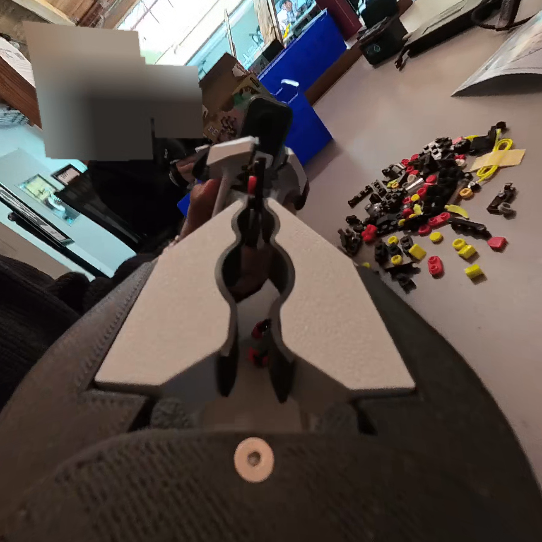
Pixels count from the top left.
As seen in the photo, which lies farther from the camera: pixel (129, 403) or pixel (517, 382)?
pixel (517, 382)

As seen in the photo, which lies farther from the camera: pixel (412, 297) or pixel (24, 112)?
pixel (24, 112)

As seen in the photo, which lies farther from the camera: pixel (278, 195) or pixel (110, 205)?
pixel (110, 205)

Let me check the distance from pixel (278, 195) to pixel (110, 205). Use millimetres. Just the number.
1275

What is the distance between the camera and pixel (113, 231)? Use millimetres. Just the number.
1349

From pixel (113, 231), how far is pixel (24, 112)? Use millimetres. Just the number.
1007

